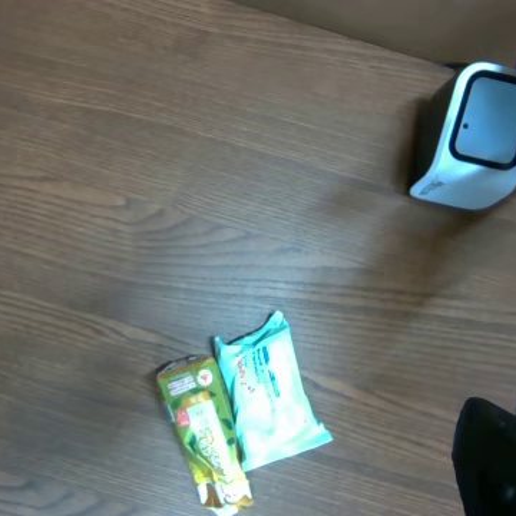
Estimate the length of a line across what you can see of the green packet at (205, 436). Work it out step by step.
Physical size ≈ 5.1 cm
Edge pixels: (180, 445), (235, 427)
Apparent size = √((235 − 180)² + (445 − 427)²) = 58 px
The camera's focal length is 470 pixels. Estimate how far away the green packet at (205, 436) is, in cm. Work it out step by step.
Distance = focal length × physical size / apparent size = 470 × 5.1 / 58 = 41.3 cm
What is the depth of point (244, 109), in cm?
50.3
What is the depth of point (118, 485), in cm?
43.6
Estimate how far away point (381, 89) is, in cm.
52.0
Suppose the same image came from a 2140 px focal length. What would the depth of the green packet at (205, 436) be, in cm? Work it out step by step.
Distance = focal length × physical size / apparent size = 2140 × 5.1 / 58 = 188.2 cm
